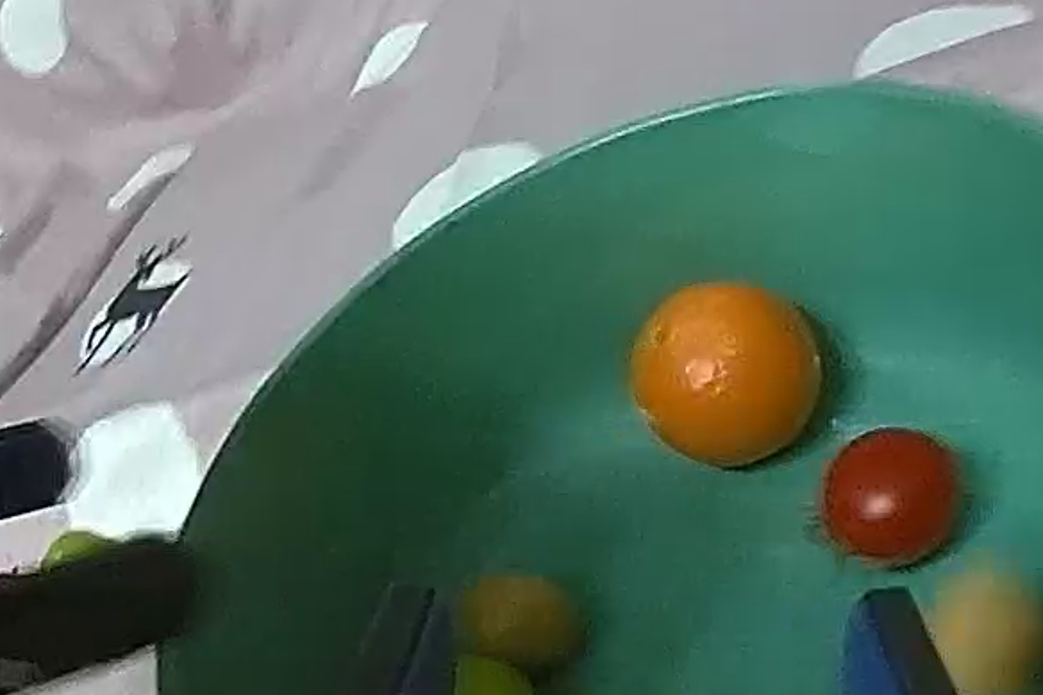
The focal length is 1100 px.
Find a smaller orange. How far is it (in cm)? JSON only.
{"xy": [724, 361], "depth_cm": 25.9}
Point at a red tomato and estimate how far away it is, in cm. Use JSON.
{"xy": [893, 483], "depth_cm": 22.6}
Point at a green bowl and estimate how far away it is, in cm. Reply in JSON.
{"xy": [992, 297], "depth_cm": 24.2}
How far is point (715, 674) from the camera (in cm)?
23.6
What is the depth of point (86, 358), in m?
0.49
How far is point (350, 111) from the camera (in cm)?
56.1
